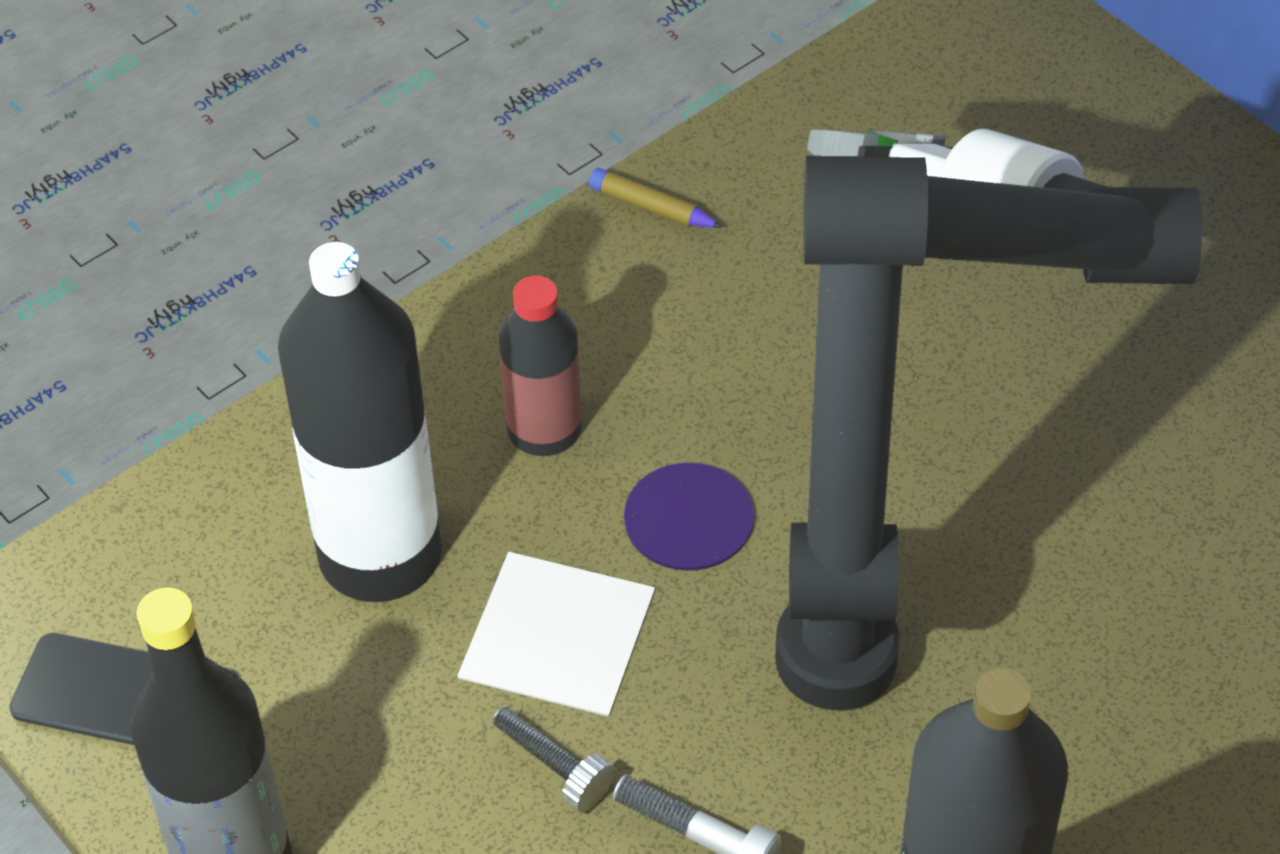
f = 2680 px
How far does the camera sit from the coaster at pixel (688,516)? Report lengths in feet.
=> Maybe 6.3 ft.
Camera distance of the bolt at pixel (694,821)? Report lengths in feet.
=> The camera is 5.7 ft from the bolt at pixel (694,821).
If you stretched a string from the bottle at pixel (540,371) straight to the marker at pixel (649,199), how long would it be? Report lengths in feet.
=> About 0.9 ft, straight-line.
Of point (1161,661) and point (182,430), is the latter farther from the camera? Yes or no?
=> yes
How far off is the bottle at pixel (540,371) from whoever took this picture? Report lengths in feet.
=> Roughly 6.2 ft from the viewpoint.
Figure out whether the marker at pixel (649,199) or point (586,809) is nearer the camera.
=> Should be point (586,809).
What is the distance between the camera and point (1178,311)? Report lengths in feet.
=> It's about 6.7 ft away.
